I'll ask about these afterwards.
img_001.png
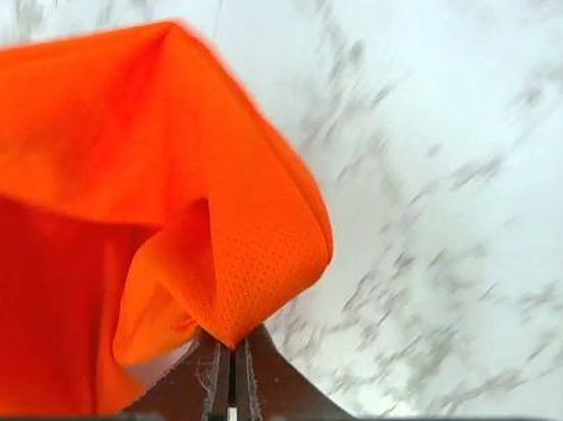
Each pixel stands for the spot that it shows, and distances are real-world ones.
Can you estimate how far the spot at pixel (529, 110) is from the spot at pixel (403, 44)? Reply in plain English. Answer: They're about 0.101 meters apart.
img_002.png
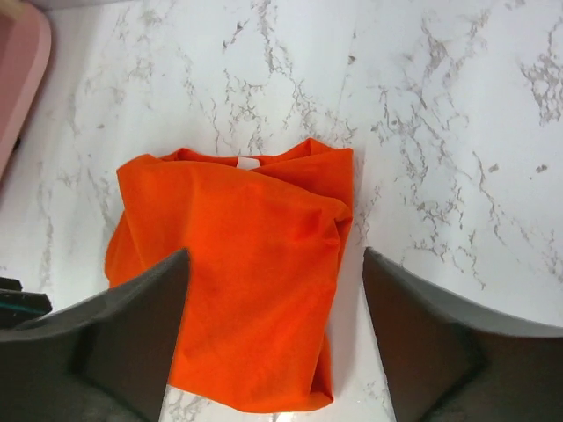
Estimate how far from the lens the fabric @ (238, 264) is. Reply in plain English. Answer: 0.273 meters, roughly.
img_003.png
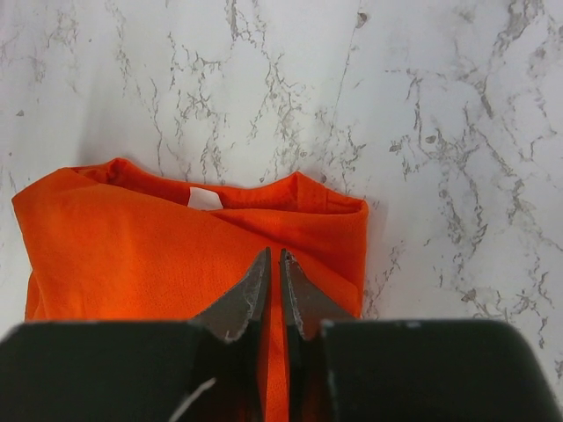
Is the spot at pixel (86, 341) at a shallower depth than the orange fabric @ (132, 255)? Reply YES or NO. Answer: YES
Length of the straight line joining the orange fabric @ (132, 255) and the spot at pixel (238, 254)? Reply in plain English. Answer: approx 0.060 meters
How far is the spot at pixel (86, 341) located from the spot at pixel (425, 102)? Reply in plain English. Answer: Estimated: 0.168 meters.
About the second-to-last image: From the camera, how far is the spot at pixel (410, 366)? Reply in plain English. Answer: Maybe 0.095 meters.
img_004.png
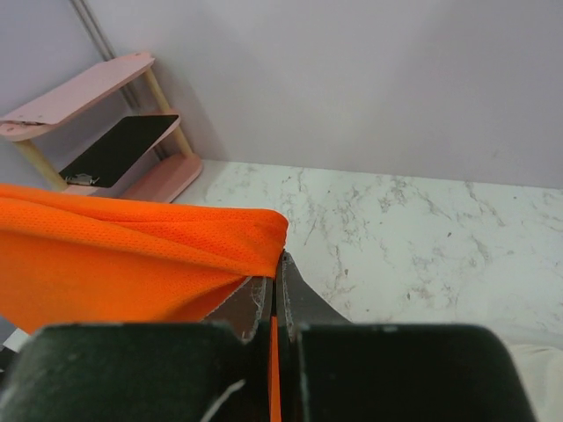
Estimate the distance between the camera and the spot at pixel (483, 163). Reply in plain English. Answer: The spot at pixel (483, 163) sits about 0.760 meters away.
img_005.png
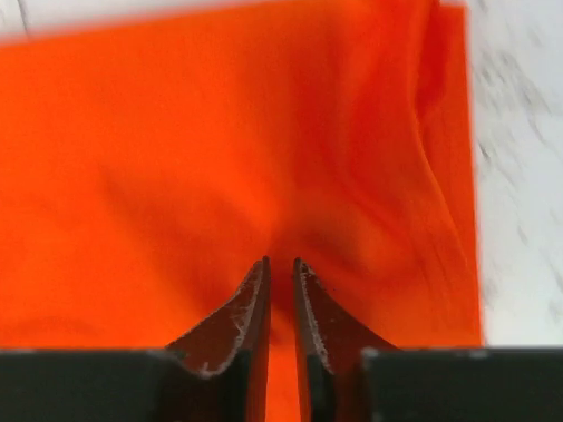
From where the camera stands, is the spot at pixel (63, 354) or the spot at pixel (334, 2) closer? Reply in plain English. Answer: That's the spot at pixel (63, 354).
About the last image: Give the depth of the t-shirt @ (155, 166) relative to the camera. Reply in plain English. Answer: 0.150 meters.
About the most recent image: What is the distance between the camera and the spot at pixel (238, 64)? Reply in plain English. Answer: It's 0.143 meters away.
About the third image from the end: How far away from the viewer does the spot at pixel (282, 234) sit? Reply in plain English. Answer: It's about 0.171 meters away.
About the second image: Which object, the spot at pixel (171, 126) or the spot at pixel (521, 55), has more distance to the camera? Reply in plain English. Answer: The spot at pixel (171, 126) is the farther one.
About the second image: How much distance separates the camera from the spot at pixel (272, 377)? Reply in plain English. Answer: Estimated at 0.239 meters.
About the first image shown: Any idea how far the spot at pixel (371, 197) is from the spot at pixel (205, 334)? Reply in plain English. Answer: 0.277 meters
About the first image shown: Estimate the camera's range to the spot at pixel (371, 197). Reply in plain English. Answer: Roughly 0.382 meters.
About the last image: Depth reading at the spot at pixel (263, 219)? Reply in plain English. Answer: Roughly 0.152 meters.
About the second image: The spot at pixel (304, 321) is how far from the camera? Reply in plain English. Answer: It's 0.239 meters away.
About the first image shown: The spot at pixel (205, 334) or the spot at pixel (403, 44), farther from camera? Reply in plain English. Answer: The farther one is the spot at pixel (403, 44).
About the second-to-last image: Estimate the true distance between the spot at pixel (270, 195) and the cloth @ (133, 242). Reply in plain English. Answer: Somewhere around 0.788 meters.
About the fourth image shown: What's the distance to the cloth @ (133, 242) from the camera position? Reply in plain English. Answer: Maybe 0.148 meters.
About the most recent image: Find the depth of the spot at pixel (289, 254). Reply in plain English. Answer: Maybe 0.153 meters.
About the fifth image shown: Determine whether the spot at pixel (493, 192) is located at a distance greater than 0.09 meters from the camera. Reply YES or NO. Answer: YES
